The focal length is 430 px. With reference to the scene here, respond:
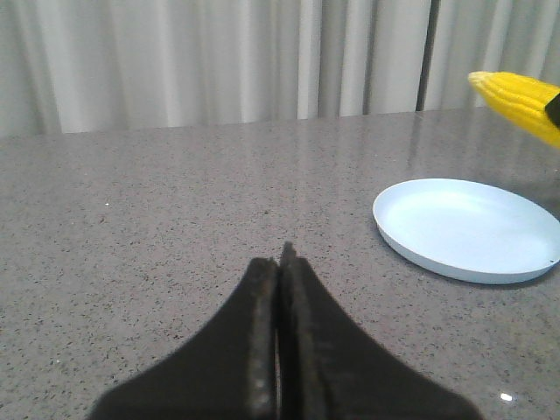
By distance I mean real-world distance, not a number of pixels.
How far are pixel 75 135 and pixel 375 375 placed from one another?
30.15 inches

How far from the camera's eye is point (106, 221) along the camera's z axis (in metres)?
0.475

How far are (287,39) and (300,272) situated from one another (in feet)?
2.357

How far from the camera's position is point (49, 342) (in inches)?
12.65

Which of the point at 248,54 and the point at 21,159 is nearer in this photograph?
the point at 21,159

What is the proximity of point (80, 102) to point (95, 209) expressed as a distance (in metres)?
0.305

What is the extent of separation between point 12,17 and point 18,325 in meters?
0.551

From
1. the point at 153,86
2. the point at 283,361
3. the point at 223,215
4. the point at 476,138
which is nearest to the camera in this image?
the point at 283,361

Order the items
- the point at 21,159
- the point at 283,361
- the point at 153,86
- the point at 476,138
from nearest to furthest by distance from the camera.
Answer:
1. the point at 283,361
2. the point at 21,159
3. the point at 476,138
4. the point at 153,86

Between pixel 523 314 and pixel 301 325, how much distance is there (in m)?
0.330

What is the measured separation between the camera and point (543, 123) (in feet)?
1.024

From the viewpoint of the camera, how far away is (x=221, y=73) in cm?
77.2

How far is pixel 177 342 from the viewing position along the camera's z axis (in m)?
0.325

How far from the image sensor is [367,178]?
0.573 meters

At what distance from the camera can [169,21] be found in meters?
0.697

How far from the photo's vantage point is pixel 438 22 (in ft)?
2.626

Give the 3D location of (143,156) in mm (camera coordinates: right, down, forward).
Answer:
(-205, -52, 646)

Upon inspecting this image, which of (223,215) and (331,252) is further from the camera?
(223,215)

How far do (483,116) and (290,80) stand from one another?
0.368 m

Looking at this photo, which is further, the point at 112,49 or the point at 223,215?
the point at 112,49

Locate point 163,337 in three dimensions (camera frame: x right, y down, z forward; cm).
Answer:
(-8.9, 11.1, 32.5)

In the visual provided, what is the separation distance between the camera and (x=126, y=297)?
0.365m

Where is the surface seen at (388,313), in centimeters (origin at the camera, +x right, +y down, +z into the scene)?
(8.6, 9.9, 34.6)
